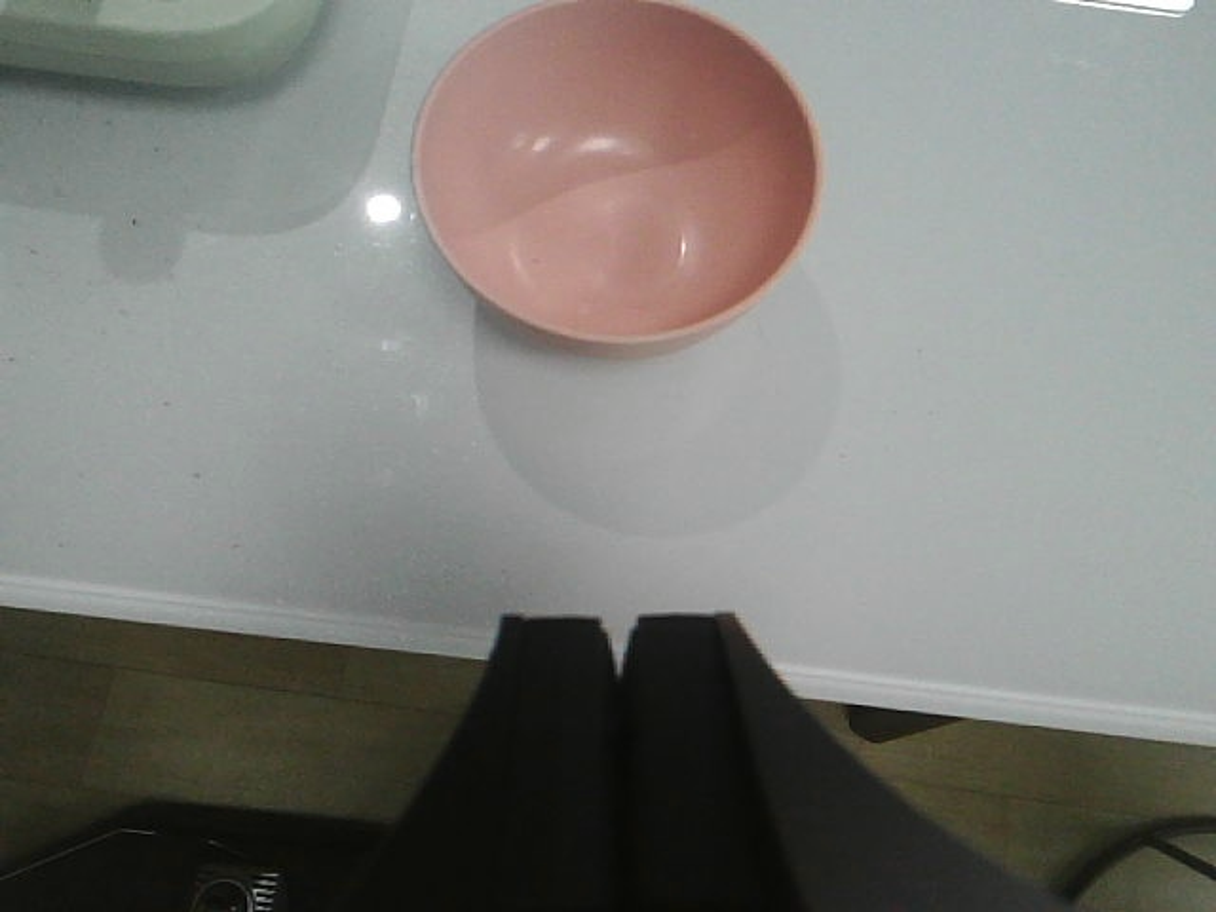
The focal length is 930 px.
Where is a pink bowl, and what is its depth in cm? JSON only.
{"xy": [618, 152], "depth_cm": 35.7}
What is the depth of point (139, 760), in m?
1.00
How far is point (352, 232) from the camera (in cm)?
36.0
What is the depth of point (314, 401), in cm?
33.5
